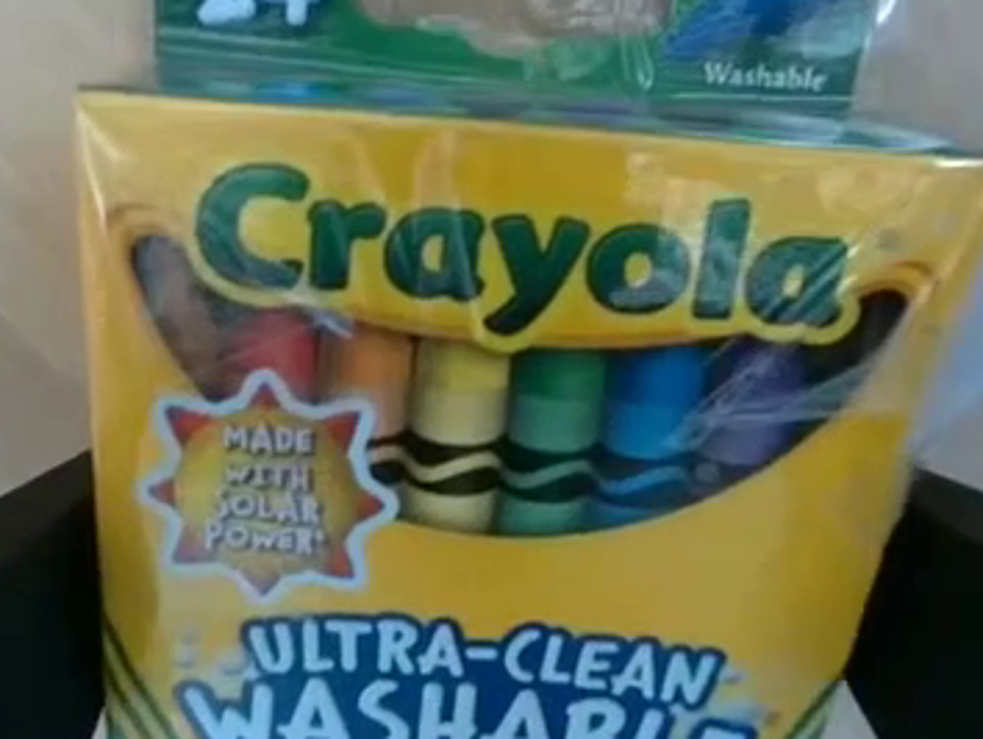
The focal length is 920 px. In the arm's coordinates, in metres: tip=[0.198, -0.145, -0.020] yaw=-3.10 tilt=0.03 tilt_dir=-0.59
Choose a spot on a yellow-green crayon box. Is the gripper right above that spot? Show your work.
Yellow-green crayon box: pixel (534, 476)
Going straight down, the gripper lands at: (465, 495)
Gap right in the image ≈ 0.002 m
Gap up in the image ≈ 0.021 m
Image right, in the arm's axes = (cos(yaw), sin(yaw)) = (cos(-3.10), sin(-3.10)) = (-0.999, -0.042)
Image up, in the arm's axes = (-sin(yaw), cos(yaw)) = (0.042, -0.999)
Move = gap right × image right + gap up × image up = 0.002 × (-0.999, -0.042) + 0.021 × (0.042, -0.999) = (-0.001, -0.021) m
New position = tip + move = (0.198, -0.145) + (-0.001, -0.021) = (0.197, -0.166) m
Distance to move = √((-0.001)² + (-0.021)²) = 0.021 m
Lined up (within 0.02 m)? 0.021 ≥ 0.02, so no
